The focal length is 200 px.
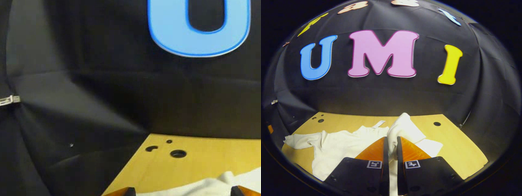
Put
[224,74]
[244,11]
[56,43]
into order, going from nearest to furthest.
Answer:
[244,11] → [224,74] → [56,43]

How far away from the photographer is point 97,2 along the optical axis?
22.09 inches

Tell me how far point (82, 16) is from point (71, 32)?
0.07m

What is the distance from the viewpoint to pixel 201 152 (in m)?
0.57

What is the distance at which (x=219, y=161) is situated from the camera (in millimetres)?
512

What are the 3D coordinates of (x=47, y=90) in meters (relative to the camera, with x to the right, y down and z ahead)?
(-0.302, -0.030, 0.657)

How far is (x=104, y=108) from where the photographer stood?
72.7 cm

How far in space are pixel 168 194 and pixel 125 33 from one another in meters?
0.52

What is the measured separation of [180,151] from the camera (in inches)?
23.68

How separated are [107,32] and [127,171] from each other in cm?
48.2

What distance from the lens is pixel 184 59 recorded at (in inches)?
21.67

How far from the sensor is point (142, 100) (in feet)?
2.18

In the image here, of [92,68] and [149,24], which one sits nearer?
[149,24]

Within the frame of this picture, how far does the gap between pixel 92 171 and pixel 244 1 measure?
84.5cm

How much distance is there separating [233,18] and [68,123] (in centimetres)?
66.4

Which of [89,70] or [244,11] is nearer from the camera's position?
[244,11]

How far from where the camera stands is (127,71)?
0.63m

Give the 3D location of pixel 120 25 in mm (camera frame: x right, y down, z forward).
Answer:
(-42, -251, 571)

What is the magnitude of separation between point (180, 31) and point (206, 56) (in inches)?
4.39

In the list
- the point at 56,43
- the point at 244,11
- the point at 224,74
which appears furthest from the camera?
the point at 56,43

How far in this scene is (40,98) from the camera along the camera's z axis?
25.56 inches

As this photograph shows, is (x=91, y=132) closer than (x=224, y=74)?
No

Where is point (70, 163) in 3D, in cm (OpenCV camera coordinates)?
(-24.6, 27.7, 69.8)
